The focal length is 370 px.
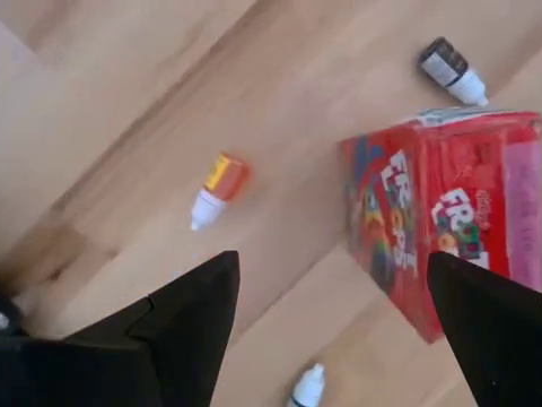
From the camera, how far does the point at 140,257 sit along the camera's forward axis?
0.761 ft

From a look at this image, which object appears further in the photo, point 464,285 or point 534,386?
point 464,285

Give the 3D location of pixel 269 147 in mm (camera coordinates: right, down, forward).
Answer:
(0, -34, 222)

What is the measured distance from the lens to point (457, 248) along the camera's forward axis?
0.364 ft

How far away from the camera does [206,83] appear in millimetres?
215

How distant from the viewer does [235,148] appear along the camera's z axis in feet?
0.73

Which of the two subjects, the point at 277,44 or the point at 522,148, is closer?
the point at 522,148

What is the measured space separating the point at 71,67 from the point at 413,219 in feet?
0.66

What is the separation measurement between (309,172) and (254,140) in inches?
1.52

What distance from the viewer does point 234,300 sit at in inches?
4.07

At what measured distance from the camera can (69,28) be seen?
209mm

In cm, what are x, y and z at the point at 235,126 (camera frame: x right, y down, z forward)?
(-2.0, -4.6, 22.0)

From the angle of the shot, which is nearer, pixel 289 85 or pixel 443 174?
pixel 443 174

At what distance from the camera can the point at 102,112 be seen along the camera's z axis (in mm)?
217

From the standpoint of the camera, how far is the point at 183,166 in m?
0.22

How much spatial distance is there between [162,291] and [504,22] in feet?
0.82

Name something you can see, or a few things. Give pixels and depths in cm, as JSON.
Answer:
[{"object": "dark bottle", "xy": [449, 68], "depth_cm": 20.1}, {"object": "orange-capped bottle", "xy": [219, 187], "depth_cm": 21.0}, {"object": "red cereal box", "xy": [447, 227], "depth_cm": 11.0}]

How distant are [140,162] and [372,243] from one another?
0.463 ft
